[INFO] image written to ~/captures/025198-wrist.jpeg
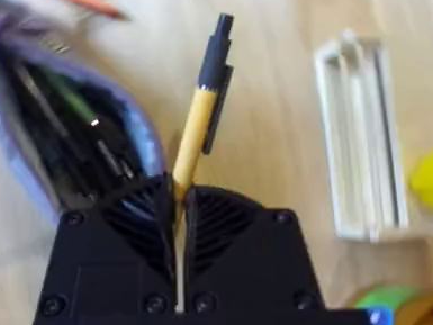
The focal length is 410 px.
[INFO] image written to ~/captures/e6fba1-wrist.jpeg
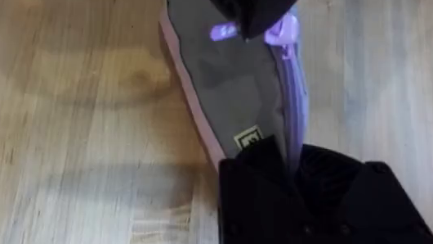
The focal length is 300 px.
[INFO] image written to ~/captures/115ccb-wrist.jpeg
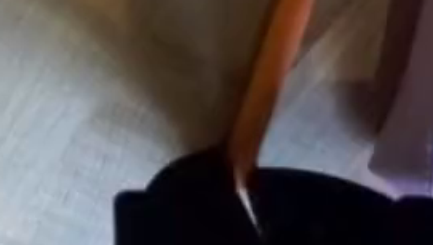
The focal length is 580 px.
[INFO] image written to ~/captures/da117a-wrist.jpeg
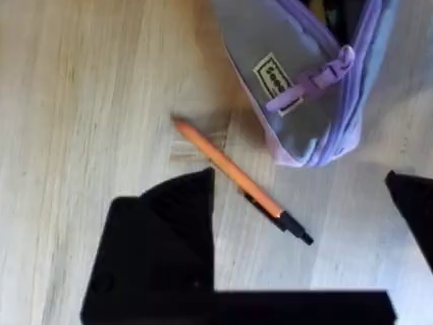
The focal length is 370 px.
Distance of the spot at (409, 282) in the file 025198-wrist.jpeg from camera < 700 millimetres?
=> Yes
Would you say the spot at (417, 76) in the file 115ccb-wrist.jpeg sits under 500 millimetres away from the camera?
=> Yes
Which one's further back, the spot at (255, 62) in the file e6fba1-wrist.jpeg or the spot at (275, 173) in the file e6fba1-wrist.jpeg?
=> spot at (255, 62) in the file e6fba1-wrist.jpeg
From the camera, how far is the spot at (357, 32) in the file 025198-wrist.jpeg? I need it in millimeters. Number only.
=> 467
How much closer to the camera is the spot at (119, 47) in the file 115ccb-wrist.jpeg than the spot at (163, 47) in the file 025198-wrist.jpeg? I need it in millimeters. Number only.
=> 217
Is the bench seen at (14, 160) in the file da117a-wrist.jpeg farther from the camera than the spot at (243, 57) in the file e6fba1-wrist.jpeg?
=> Yes
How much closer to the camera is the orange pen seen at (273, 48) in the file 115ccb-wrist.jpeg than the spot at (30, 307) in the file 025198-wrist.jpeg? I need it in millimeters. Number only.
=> 146
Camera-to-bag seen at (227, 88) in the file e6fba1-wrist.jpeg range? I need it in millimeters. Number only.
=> 203
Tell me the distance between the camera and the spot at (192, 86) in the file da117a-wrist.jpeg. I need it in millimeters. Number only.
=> 316
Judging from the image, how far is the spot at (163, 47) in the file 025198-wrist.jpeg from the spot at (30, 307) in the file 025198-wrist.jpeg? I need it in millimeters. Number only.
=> 268
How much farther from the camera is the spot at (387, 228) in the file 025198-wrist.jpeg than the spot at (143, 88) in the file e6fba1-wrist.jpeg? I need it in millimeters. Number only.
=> 122
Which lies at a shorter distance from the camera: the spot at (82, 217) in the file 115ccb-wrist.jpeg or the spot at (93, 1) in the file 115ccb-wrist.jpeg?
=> spot at (93, 1) in the file 115ccb-wrist.jpeg
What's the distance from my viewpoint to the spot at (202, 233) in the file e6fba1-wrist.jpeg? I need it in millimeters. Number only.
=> 243
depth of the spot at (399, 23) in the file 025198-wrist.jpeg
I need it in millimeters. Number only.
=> 484
